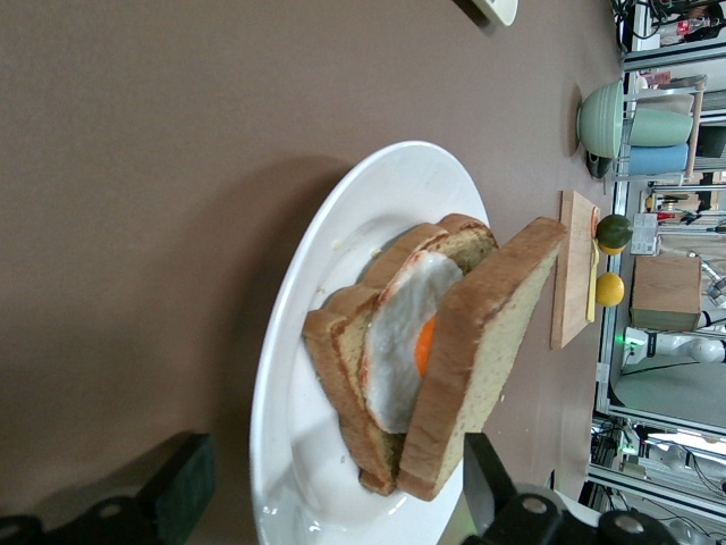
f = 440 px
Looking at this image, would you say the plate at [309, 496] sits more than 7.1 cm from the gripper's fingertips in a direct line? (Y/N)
N.

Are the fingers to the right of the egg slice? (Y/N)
N.

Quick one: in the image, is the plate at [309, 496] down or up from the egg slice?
Down.

